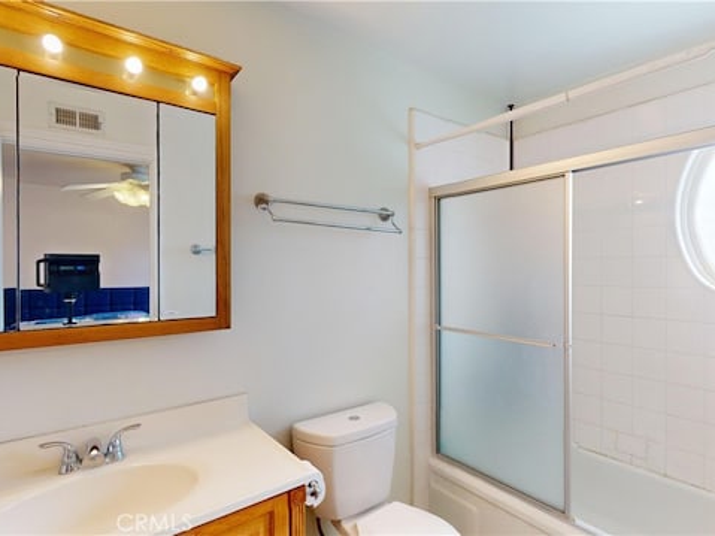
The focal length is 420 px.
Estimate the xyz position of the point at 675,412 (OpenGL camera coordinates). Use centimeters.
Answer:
(158, -72, -189)

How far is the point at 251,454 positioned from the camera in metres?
1.39

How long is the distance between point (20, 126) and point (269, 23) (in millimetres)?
924

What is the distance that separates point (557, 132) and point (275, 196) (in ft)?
5.78

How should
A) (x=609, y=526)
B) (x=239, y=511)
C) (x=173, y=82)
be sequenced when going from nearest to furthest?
(x=239, y=511) < (x=173, y=82) < (x=609, y=526)

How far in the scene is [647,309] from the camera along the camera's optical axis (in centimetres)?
200

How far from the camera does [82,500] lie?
1264 millimetres

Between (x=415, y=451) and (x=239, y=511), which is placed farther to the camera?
(x=415, y=451)

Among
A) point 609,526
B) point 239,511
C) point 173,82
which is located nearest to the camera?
point 239,511

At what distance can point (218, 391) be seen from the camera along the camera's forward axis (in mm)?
1588

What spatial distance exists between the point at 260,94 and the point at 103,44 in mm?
506

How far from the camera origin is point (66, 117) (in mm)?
1334

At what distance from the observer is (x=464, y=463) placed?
206 centimetres

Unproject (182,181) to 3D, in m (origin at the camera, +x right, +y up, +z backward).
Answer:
(-0.59, 0.30, -1.50)

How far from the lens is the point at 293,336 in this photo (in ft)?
5.76

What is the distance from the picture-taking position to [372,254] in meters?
1.98

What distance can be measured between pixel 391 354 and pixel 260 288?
0.74 metres

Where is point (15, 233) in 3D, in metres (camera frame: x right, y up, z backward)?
(-0.93, 0.09, -1.26)

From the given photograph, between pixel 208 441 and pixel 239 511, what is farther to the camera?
pixel 208 441

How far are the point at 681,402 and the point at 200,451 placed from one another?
84.3 inches

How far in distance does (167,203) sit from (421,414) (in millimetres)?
1534

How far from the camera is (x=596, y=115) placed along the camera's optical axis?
2.20 metres

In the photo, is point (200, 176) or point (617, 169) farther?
point (617, 169)
